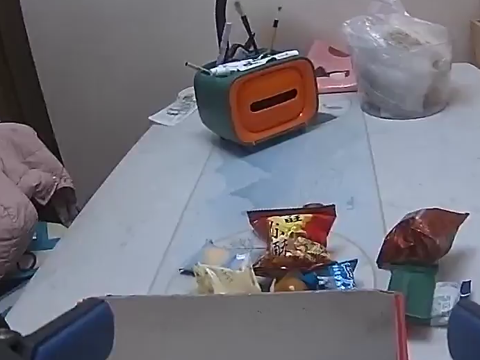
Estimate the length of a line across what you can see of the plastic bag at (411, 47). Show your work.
Actual size ≈ 20.5 cm
Opposite edges: (347, 42), (452, 51)
Size in the image = sqrt((452 - 347)^2 + (51 - 42)^2) = 105 px
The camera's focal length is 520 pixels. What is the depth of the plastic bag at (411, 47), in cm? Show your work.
Depth = focal length * actual size / size in the image = 520 * 20.5 / 105 = 101.5 cm
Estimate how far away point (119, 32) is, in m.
1.36
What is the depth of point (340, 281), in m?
0.52
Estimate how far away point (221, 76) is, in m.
0.89
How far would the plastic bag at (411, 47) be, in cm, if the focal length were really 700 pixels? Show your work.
Depth = focal length * actual size / size in the image = 700 * 20.5 / 105 = 136.7 cm
